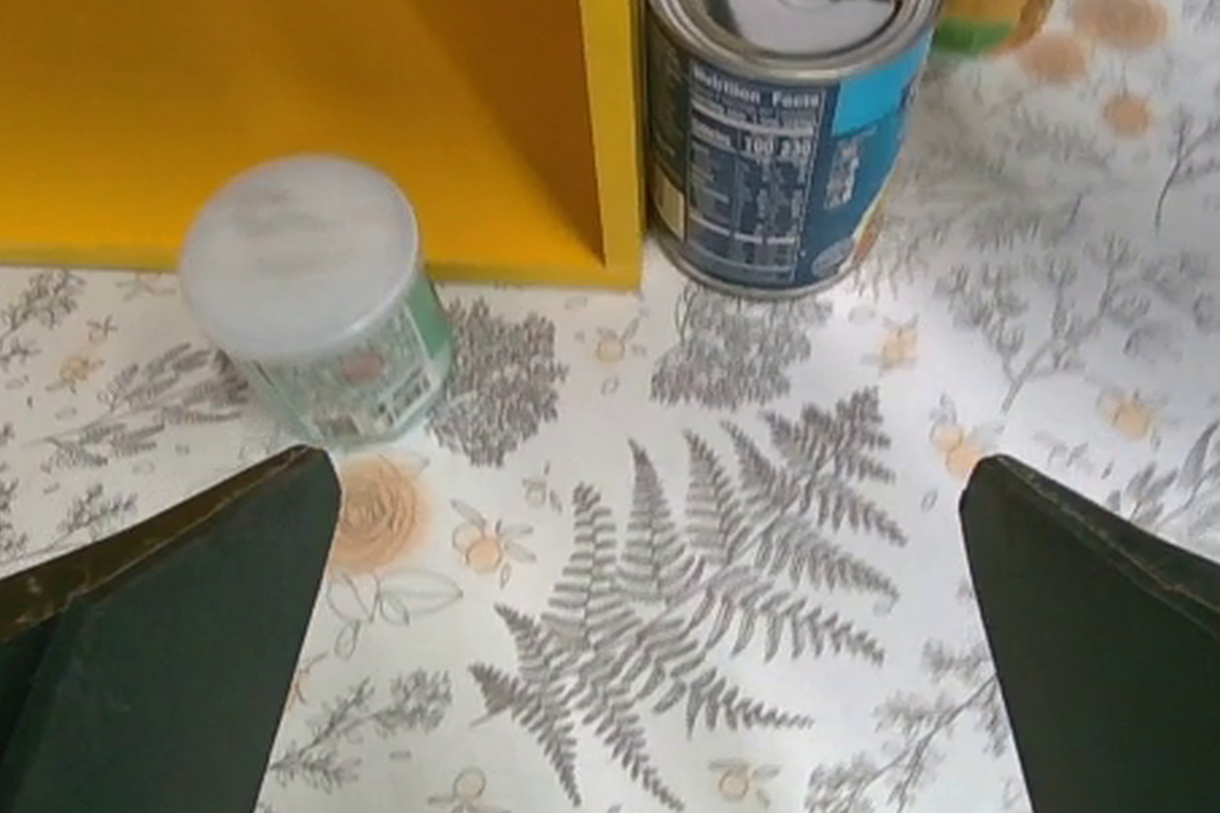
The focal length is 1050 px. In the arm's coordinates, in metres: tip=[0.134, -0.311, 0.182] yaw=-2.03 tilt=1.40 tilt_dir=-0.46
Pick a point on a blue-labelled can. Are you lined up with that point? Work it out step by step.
Blue-labelled can: pixel (793, 17)
Where the gripper would land if lowered straight down: (629, 722)
Gap right in the picture ≈ 0.041 m
Gap up in the picture ≈ 0.161 m
Picture right, in the arm's axes = (cos(yaw), sin(yaw)) = (cos(-2.03), sin(-2.03)) = (-0.443, -0.896)
Picture up, in the arm's axes = (-sin(yaw), cos(yaw)) = (0.896, -0.443)
Move = gap right × picture right + gap up × picture up = 0.041 × (-0.443, -0.896) + 0.161 × (0.896, -0.443) = (0.126, -0.108) m
Goal = tip + move = (0.134, -0.311) + (0.126, -0.108) = (0.260, -0.419) m
Length of the move = √(0.126² + (-0.108)²) = 0.166 m
Lined up (within 0.02 m)? 0.166 ≥ 0.02, so no
